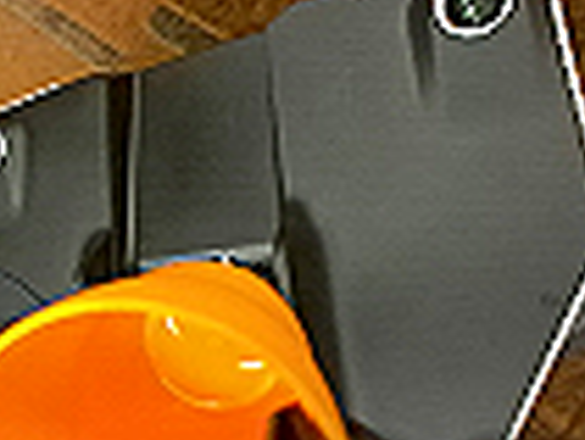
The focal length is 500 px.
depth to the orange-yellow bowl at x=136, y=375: 15.9 centimetres.
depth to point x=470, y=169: 41.0 centimetres.
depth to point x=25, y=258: 53.8 centimetres.
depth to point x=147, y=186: 53.3 centimetres.
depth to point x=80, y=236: 51.9 centimetres.
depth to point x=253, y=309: 13.0 centimetres.
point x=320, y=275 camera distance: 42.7 centimetres.
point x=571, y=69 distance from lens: 39.3 centimetres.
